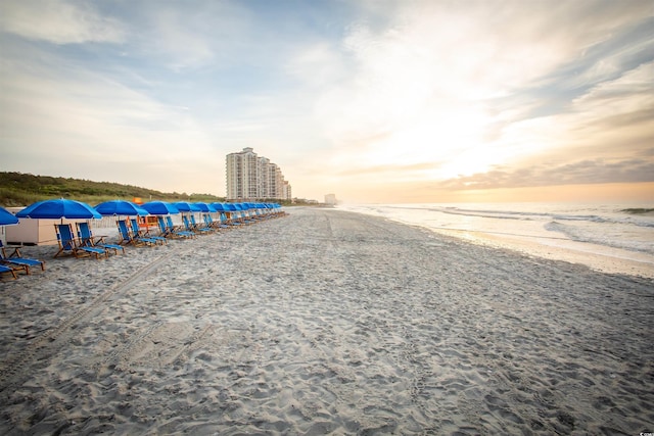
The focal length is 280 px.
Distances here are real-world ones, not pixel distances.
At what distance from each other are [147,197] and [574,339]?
70437 mm

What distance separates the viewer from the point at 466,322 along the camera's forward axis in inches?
213

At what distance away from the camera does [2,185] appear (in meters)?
37.6

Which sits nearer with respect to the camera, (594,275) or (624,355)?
(624,355)

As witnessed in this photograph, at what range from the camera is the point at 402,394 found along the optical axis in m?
3.34

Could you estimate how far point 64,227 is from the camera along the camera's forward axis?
10.6 meters

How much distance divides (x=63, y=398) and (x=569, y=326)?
7.96 metres

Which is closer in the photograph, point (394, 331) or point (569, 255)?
point (394, 331)

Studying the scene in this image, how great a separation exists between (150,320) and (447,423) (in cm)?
505

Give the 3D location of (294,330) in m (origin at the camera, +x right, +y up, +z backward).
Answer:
(-0.57, -2.00, -4.93)

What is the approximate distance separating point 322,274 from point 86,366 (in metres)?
5.87

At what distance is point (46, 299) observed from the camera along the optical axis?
5.96 metres

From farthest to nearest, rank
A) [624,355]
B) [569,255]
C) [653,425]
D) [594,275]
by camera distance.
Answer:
[569,255]
[594,275]
[624,355]
[653,425]

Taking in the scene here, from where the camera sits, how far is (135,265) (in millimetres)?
9219

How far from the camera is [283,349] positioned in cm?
427

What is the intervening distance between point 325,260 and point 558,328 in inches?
275

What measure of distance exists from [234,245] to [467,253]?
11.2 m

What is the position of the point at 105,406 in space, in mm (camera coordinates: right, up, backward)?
(-2391, -2043, -2988)

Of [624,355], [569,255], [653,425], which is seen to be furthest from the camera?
[569,255]

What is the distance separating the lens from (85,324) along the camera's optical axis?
15.9 feet

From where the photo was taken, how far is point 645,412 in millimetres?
3148

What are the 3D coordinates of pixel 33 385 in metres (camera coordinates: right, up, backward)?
(-3.47, -1.98, -3.26)

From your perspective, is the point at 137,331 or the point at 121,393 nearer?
the point at 121,393
